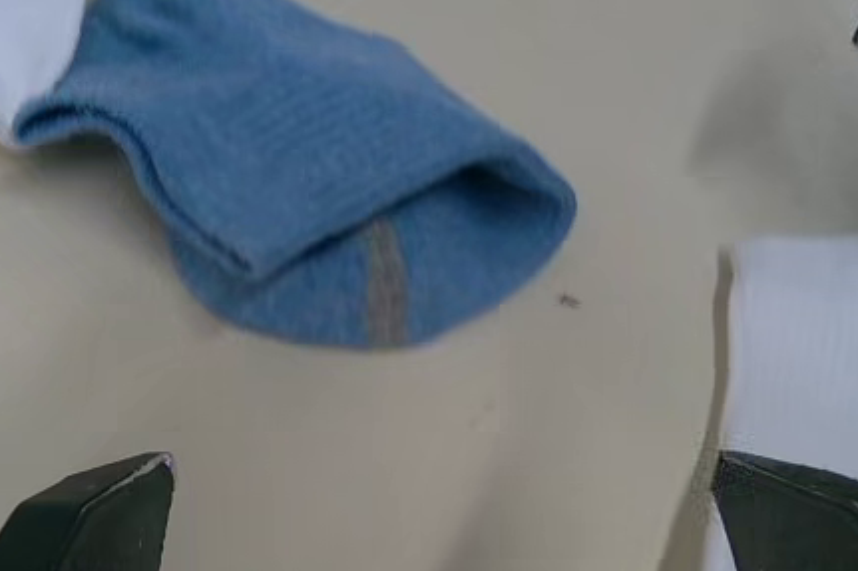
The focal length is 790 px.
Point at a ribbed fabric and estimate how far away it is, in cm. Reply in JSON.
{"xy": [285, 136], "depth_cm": 17.7}
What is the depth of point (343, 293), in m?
0.170
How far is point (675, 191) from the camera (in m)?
0.244
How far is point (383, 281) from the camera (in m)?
0.174
